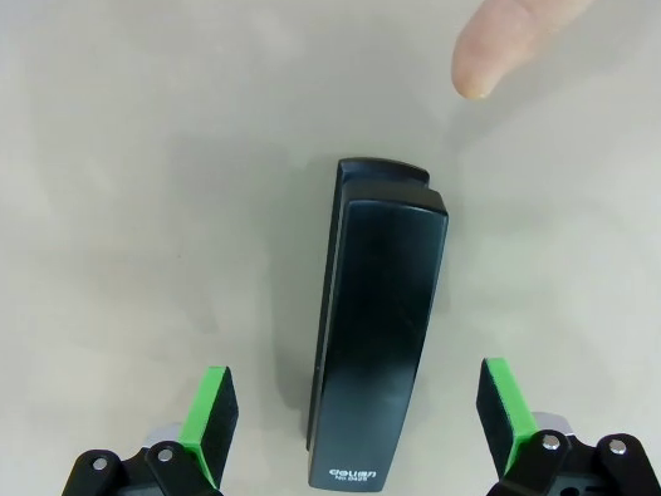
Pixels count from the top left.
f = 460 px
depth at the point at x=429, y=170 (millimetres) ... 161
depth at the point at x=592, y=431 (millimetres) ... 186
depth at the point at x=510, y=34 (millimetres) ... 133
depth at the stapler @ x=375, y=324 (millimetres) ... 122
depth at the point at x=576, y=376 (millimetres) ... 179
depth at the point at x=659, y=171 (millimetres) ... 160
est. distance the stapler @ x=375, y=324 to the point at x=365, y=158 (millimetres) ... 61
